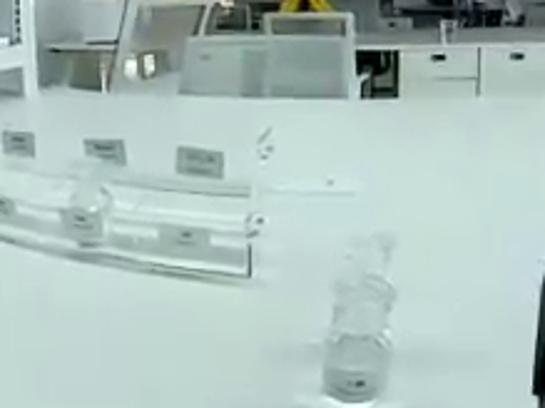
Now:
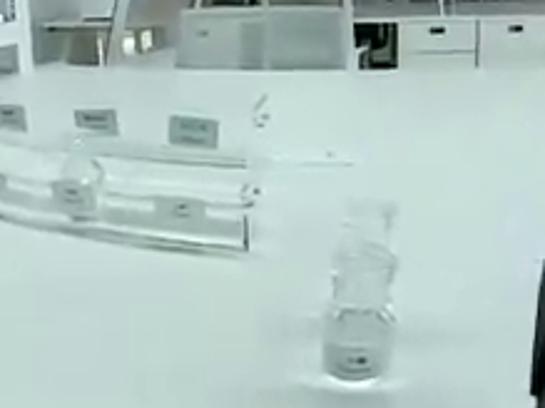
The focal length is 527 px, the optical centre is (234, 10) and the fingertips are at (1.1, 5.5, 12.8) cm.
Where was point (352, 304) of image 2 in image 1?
[351, 330]
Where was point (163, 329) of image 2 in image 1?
[168, 352]
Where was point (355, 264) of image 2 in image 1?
[355, 294]
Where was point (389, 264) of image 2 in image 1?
[387, 295]
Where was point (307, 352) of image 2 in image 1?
[307, 375]
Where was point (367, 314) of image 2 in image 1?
[365, 340]
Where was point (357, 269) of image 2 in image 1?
[356, 299]
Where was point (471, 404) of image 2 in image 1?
out of view
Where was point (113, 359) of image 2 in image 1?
[119, 379]
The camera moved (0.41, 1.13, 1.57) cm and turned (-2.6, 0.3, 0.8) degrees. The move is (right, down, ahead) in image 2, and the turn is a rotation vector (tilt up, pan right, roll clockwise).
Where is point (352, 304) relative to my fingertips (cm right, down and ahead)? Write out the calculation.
In image 1: (351, 330)
Lens distortion: too large to triangulate
Depth ≈ 25.3 cm
Right of the camera ≈ 6.5 cm
Down from the camera ≈ 16.3 cm
From the fingertips = (right, down, depth) - fingertips = (6.5, 16.3, 25.3) - (1.1, 5.5, 12.8) = (5.4, 10.8, 12.5) cm
Between the fingers? no
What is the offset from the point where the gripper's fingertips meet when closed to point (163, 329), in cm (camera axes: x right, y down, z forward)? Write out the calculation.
In image 1: (168, 352)
Lens distortion: too large to triangulate
Depth ≈ 32.4 cm
Right of the camera ≈ -5.1 cm
Down from the camera ≈ 22.9 cm
From the fingertips = (right, down, depth) - fingertips = (-5.1, 22.9, 32.4) - (1.1, 5.5, 12.8) = (-6.2, 17.4, 19.6) cm
Between the fingers? no
